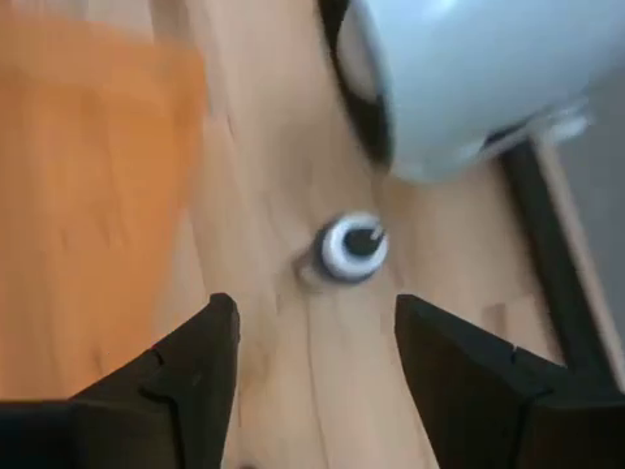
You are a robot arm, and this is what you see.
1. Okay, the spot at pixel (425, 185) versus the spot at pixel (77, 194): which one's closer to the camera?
The spot at pixel (77, 194) is nearer.
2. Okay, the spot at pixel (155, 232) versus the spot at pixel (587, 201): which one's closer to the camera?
The spot at pixel (155, 232) is nearer.
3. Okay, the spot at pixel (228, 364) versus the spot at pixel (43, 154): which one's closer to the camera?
The spot at pixel (228, 364) is nearer.
